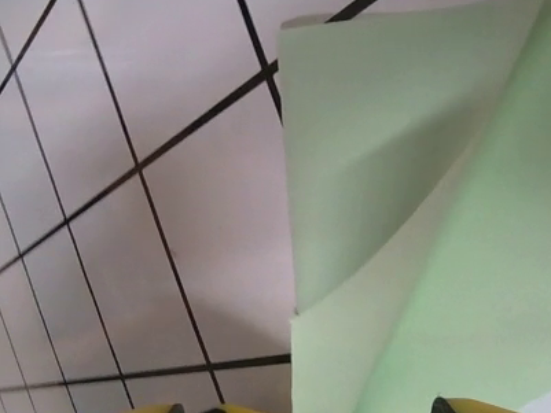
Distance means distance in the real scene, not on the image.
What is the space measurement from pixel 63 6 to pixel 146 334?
6.81 inches

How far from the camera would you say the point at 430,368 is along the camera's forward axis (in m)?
0.164

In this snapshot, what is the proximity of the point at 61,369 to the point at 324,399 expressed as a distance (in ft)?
0.909

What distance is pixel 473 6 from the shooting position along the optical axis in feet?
0.436

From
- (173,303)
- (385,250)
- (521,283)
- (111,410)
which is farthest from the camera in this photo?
(111,410)

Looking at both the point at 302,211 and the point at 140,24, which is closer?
the point at 302,211

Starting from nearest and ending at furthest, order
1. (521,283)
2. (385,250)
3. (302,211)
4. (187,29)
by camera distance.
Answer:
(521,283) → (385,250) → (302,211) → (187,29)

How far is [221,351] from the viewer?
243 mm

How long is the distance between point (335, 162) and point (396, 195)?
0.024 m

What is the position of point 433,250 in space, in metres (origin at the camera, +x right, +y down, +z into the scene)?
(0.046, 0.013, 0.155)

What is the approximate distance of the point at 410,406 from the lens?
17.3 centimetres

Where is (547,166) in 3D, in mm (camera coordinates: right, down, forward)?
(65, -10, 128)

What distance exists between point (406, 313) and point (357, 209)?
0.118ft

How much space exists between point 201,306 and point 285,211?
0.254ft

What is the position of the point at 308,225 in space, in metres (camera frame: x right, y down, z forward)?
(0.012, 0.007, 0.188)

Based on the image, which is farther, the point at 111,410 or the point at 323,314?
the point at 111,410

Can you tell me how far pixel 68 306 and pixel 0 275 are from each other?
0.415ft

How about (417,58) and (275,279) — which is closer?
(417,58)

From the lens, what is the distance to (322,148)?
17.7 centimetres

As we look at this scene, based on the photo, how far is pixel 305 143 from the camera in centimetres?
18.2

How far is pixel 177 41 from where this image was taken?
21.8 centimetres

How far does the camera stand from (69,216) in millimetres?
329

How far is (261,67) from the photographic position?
18.8cm
